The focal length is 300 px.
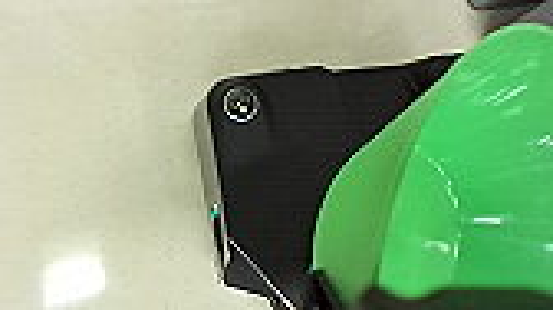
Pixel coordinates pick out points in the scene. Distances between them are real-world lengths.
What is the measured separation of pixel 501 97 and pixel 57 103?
0.853 metres

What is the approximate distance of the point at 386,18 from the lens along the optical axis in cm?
93.0

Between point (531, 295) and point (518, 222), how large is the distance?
11.8cm

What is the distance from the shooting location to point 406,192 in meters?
0.175

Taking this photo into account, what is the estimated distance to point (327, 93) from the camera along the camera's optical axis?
1.694ft

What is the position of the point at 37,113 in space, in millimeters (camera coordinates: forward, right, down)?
(708, -566, -98)

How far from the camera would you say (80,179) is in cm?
69.1

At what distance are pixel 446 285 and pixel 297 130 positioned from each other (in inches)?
13.47

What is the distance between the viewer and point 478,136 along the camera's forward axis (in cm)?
17.0

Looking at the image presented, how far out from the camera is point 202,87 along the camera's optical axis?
78.1cm

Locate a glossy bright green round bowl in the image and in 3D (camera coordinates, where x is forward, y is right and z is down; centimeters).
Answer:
[462, 189], at (18.3, 11.4, 2.1)

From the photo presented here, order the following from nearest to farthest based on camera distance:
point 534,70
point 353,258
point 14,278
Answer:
1. point 353,258
2. point 534,70
3. point 14,278

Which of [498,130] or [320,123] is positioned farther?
[320,123]

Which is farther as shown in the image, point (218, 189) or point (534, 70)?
point (218, 189)

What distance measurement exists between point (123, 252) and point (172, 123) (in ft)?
1.062

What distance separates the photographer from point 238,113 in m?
0.477

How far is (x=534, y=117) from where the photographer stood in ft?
0.534

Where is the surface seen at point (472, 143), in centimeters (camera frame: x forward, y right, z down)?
(17.2, 11.3, -0.7)
